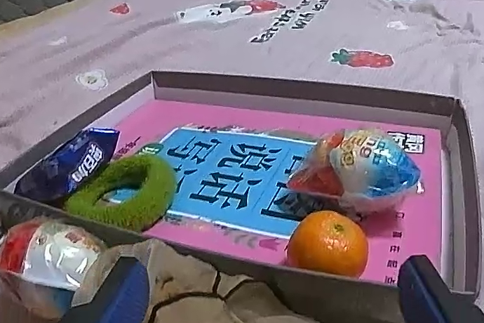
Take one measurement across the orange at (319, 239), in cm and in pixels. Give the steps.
Physical size ≈ 3.7 cm
Edges: (292, 235), (369, 248)
Apparent size = √((369 - 292)² + (248 - 235)²) = 78 px
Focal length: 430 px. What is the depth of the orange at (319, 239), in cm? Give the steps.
Depth = focal length × physical size / apparent size = 430 × 3.7 / 78 = 20.4 cm
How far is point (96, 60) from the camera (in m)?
0.494
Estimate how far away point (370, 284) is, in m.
0.171
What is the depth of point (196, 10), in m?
0.653
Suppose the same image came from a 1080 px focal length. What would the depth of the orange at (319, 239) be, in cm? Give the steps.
Depth = focal length × physical size / apparent size = 1080 × 3.7 / 78 = 51.2 cm
